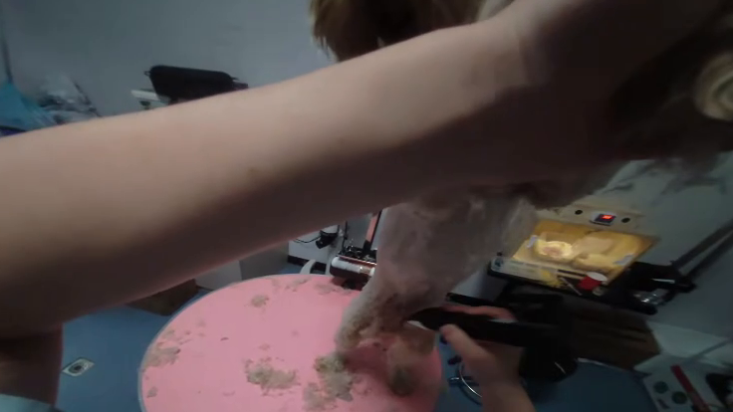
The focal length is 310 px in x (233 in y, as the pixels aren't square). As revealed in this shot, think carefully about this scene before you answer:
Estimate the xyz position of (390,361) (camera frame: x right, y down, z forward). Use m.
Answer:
(0.059, 0.462, 0.624)

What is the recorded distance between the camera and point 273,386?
1.809 ft

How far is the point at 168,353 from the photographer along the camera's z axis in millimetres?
609

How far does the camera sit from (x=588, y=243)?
1.375m

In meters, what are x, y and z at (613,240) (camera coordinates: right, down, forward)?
(0.973, 0.197, 1.335)

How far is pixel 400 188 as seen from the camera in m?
0.108

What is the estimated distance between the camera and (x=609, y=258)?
133.9 centimetres

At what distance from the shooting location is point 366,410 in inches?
21.12

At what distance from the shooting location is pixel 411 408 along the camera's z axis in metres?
0.553

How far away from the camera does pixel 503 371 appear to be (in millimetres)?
302

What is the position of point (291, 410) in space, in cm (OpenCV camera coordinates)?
(-15.1, 54.6, 50.8)

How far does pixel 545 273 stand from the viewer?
1288 millimetres
